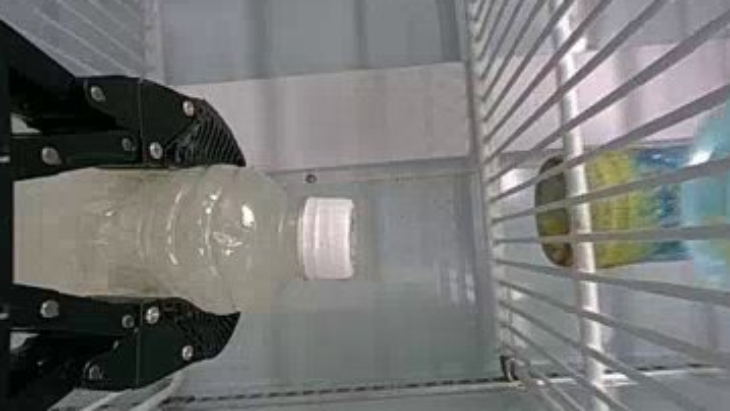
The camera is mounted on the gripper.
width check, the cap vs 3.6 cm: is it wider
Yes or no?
No
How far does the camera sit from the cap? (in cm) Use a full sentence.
In this image, the depth of the cap is roughly 15.2 cm.
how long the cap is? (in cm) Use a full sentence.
Measured end to end, the cap is approximately 2.8 cm.
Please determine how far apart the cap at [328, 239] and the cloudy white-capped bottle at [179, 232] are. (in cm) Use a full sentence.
The direct distance between the cap and the cloudy white-capped bottle works out to 4.7 cm.
